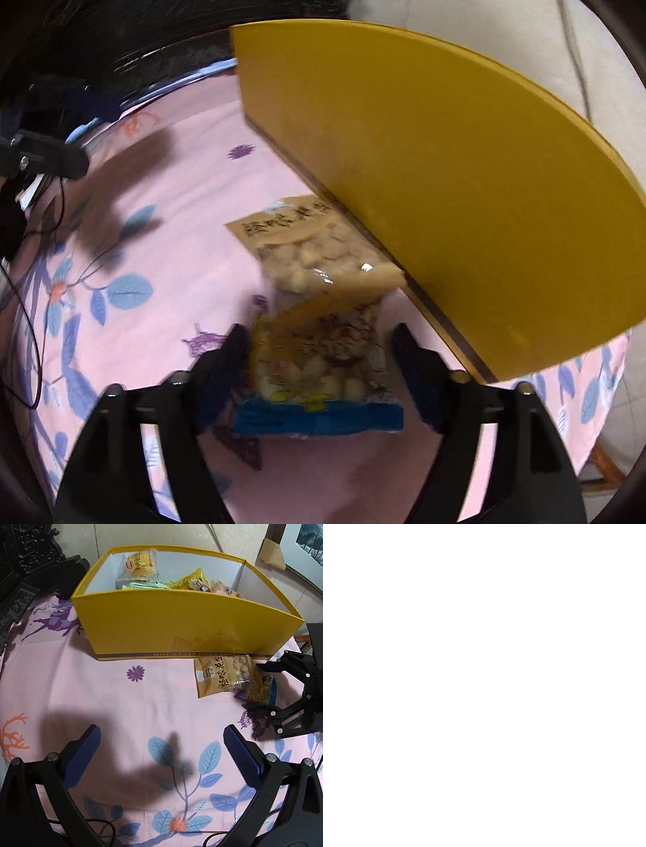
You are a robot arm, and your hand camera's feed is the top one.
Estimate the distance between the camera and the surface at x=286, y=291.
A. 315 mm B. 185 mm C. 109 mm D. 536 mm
C
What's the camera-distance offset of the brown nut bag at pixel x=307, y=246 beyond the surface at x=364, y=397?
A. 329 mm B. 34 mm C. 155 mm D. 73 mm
B
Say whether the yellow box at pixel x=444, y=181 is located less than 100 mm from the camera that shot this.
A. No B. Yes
B
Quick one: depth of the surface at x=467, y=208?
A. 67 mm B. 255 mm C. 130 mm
A
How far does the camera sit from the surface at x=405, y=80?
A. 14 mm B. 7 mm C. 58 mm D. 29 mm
C
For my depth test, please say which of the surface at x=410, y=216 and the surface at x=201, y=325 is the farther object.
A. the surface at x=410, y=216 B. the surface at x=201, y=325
B
